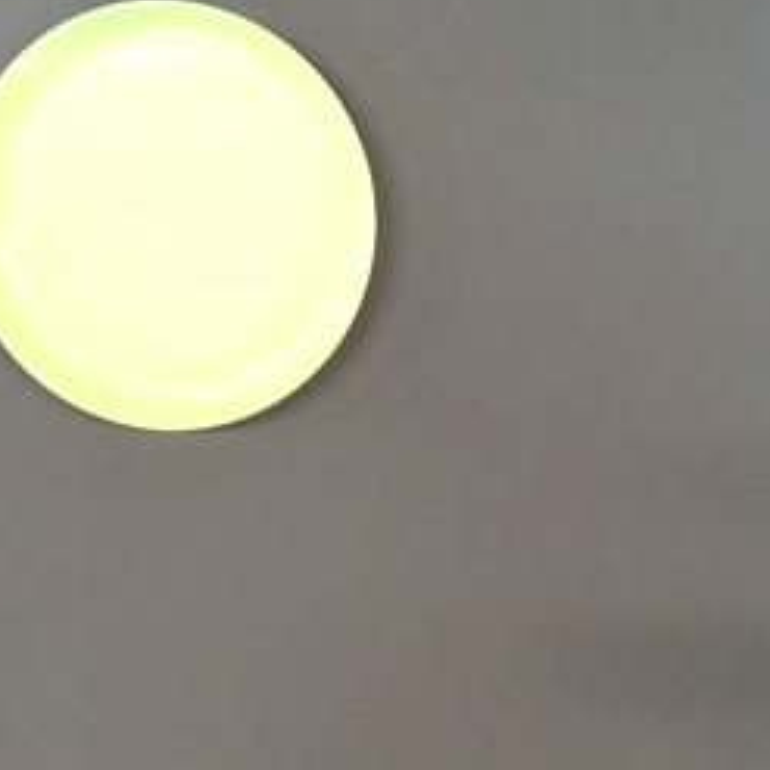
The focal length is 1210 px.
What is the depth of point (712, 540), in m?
0.571
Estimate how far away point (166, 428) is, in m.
0.566
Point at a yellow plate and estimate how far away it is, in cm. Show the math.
Position in the image: (163, 169)
Edges: (166, 1), (166, 428)
Span in pixels = 428 − 1 = 427 px
Physical span ≈ 18.5 cm
Depth = focal length × physical span / span in pixels = 1210 × 18.5 / 427 = 52.4 cm
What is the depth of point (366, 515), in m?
0.575
